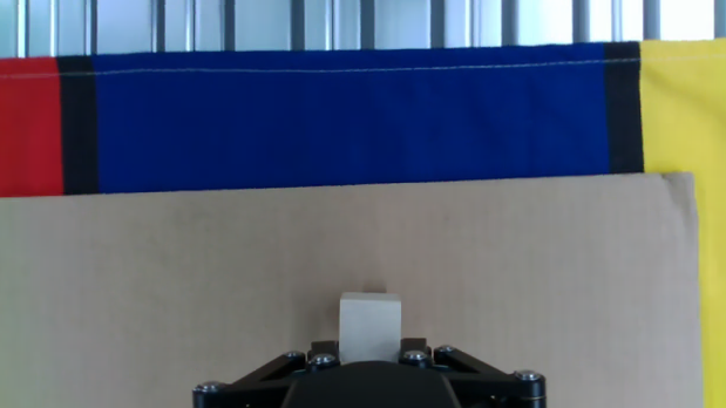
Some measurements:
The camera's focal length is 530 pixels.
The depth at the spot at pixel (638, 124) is 30 cm.
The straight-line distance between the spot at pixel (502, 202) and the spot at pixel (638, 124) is 9 cm.
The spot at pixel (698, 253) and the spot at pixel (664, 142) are 7 cm apart.
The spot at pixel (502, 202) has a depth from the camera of 30 cm.
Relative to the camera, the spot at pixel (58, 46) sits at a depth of 31 cm.
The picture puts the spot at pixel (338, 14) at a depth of 31 cm.
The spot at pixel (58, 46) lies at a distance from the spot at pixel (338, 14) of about 16 cm.
